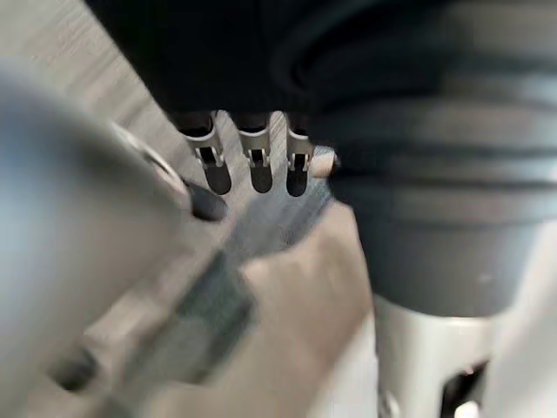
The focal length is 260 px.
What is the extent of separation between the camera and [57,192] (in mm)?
67

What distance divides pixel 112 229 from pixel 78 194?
0.55 inches

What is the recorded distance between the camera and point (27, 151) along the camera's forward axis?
0.063 m

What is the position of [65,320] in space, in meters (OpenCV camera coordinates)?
(-0.062, 0.029, 0.074)

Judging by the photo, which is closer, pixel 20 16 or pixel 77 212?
pixel 77 212

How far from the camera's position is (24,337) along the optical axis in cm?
6.6

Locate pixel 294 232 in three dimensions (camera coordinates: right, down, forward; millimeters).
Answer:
(21, 37, 603)

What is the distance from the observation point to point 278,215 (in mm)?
602

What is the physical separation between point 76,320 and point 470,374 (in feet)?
0.358

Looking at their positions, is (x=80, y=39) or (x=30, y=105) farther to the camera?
(x=80, y=39)

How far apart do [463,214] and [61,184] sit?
9.4 cm

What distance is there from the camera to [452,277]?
58 mm

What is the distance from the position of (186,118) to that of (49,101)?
1.91 inches

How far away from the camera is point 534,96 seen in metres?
0.045

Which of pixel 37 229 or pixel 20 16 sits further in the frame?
pixel 20 16

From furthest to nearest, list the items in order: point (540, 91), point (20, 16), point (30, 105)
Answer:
point (20, 16) → point (30, 105) → point (540, 91)

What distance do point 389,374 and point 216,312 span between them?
54.6cm

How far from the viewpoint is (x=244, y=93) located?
0.075 metres

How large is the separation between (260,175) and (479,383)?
154mm

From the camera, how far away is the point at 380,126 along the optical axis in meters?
0.053

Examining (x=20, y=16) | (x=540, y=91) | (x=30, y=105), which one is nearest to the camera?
(x=540, y=91)

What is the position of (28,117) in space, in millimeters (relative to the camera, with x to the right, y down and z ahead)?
(-63, -24, 64)

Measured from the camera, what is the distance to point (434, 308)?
62mm
